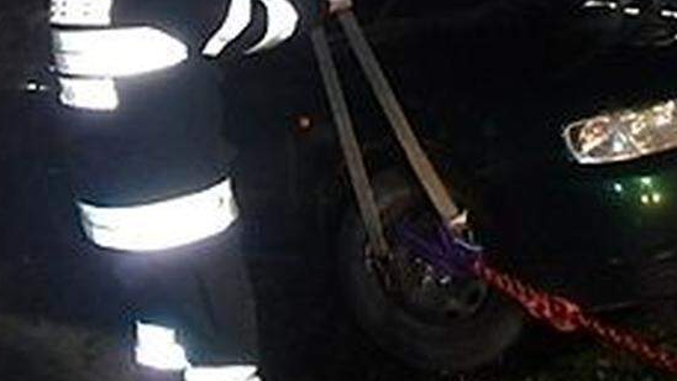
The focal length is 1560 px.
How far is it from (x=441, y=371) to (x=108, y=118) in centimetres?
158

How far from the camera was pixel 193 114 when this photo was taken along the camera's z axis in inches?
170

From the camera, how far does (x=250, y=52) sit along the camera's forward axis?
4.73 metres

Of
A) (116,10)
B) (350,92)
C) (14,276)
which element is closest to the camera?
(116,10)

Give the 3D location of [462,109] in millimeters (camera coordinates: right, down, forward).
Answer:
(410, -267, 5150)

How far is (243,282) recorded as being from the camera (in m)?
4.54

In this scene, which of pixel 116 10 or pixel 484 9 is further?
pixel 484 9

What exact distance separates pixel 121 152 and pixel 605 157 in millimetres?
1541

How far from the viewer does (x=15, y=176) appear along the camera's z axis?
666cm

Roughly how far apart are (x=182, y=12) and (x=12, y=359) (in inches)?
93.2

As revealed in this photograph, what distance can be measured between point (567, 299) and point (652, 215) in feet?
1.32

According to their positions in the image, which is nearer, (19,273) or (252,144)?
(252,144)

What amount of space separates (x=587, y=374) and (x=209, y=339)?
1315mm

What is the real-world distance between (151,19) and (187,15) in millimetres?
94

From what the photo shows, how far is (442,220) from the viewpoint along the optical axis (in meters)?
5.06

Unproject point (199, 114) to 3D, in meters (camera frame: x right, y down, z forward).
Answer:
(-0.38, -0.21, 4.34)

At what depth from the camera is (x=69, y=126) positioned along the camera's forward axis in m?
4.47

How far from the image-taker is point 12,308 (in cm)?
673

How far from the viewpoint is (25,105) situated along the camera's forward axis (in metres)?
6.68

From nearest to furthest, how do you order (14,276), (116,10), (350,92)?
(116,10)
(350,92)
(14,276)

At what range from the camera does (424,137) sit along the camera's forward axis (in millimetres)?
5173

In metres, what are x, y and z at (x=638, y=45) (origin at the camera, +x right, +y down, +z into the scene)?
(1.02, -0.50, 5.28)

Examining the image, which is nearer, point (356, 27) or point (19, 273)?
point (356, 27)
